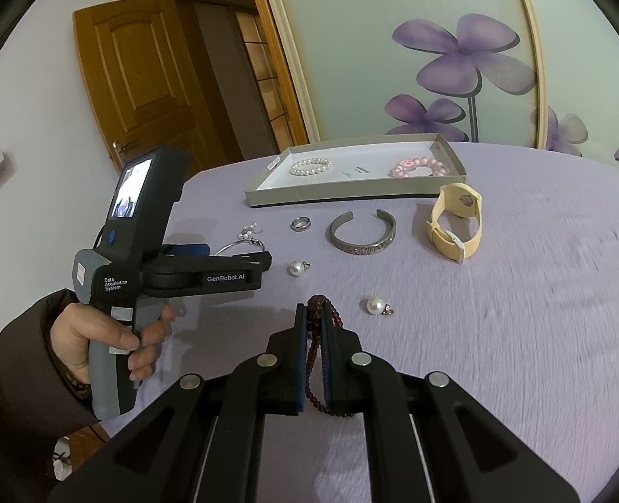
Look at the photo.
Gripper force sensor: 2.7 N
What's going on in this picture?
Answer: A hand holds a black and grey handheld device over a pale purple table with jewelry, a yellow watch and a shallow tray on it, while dark gripper jaws hold a string of dark red beads in front.
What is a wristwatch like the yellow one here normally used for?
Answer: It is normally used to tell the time.
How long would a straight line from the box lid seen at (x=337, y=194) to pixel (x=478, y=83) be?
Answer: 70 centimetres.
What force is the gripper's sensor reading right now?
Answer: The gripper force sensor reads 2.7 N.
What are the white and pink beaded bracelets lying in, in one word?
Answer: Tray
